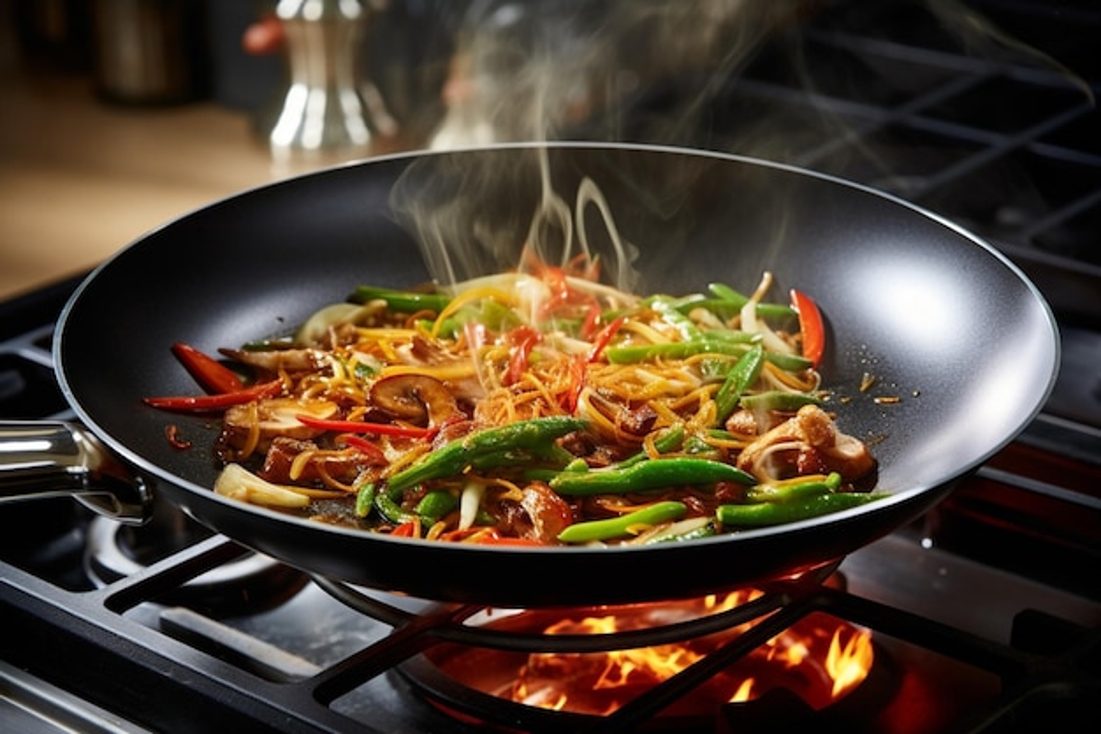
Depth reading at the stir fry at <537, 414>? Approximately 75.8 cm
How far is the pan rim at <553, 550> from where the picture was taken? Approximately 60.9 cm
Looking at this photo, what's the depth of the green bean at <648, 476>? Approximately 71.6 cm
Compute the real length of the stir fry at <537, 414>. Approximately 24.0 cm
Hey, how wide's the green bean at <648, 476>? Approximately 0.8 cm
